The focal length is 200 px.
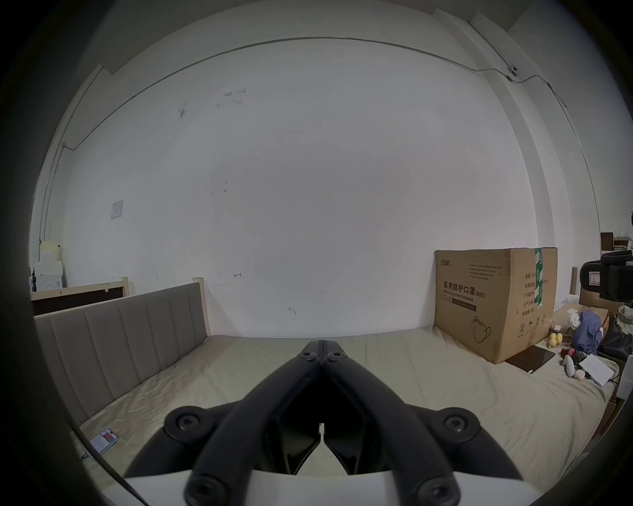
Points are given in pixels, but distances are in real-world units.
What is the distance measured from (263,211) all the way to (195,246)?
0.525 meters

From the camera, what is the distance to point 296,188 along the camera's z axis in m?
1.135

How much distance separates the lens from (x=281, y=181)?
113.7cm

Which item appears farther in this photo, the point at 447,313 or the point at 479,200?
the point at 479,200

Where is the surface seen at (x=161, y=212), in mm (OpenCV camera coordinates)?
(-1166, -309, 1155)

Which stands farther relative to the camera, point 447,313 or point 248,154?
point 248,154

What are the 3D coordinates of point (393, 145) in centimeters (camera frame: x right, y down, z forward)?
(51.2, -73.2, 112.4)

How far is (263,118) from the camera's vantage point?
45.16 inches

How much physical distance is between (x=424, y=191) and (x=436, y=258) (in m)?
0.447

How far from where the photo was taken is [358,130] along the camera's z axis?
1132mm

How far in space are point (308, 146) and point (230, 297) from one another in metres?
1.079

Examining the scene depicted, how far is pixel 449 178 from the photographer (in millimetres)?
1108

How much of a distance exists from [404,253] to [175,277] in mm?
1552

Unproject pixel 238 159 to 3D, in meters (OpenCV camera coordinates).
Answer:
(-0.521, -0.624, 1.146)

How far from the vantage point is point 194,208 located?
1.148 metres

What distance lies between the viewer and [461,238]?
1.103 m

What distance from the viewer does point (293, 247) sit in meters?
1.130

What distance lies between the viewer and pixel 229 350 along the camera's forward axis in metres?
0.904

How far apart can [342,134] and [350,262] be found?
847 mm

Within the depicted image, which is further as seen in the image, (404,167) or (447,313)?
(404,167)

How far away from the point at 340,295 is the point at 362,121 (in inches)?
46.46
